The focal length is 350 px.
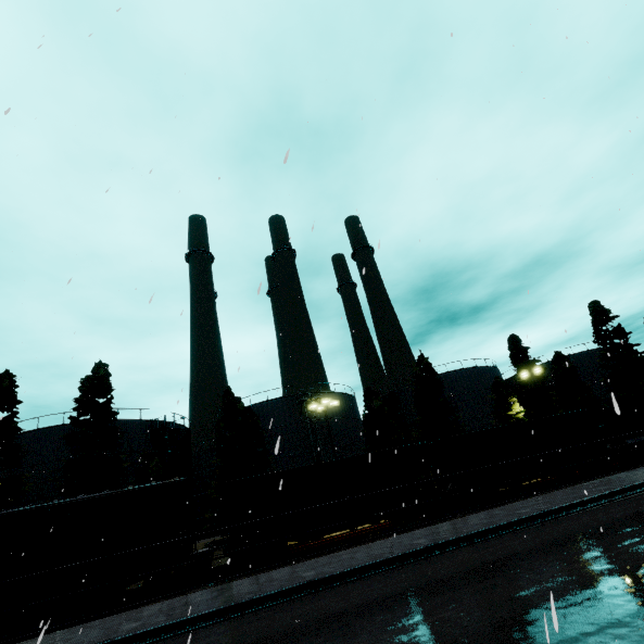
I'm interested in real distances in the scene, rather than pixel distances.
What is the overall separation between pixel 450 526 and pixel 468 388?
29.4 metres

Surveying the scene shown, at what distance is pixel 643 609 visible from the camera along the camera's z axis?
5063mm

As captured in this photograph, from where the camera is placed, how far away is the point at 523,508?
16.0 meters

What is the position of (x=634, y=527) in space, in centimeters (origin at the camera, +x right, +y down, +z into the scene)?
(882, 587, 961)

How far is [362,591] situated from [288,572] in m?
5.49

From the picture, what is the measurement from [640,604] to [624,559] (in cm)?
267

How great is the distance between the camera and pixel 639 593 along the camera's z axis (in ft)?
18.4

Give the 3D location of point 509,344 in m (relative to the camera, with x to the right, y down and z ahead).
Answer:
(28.19, 3.86, 52.10)

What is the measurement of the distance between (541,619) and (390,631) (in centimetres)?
266

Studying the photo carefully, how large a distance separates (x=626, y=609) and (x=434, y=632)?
297 centimetres

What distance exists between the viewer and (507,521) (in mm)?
13430

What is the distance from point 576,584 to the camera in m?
6.57

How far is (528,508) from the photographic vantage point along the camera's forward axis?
15721mm

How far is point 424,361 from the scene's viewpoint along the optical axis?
37384mm

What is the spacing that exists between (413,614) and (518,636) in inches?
100

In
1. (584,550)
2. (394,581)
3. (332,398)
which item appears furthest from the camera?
(332,398)

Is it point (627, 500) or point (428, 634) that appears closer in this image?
point (428, 634)

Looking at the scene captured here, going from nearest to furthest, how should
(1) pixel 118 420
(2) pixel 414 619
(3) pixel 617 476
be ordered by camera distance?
(2) pixel 414 619
(3) pixel 617 476
(1) pixel 118 420

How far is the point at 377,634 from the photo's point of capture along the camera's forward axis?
6.40 m

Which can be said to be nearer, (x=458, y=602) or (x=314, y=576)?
(x=458, y=602)

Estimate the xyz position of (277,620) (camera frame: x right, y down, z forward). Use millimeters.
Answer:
(-1156, 7812, 8738)

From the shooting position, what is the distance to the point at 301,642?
6905 millimetres

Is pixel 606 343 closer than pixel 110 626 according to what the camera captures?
No
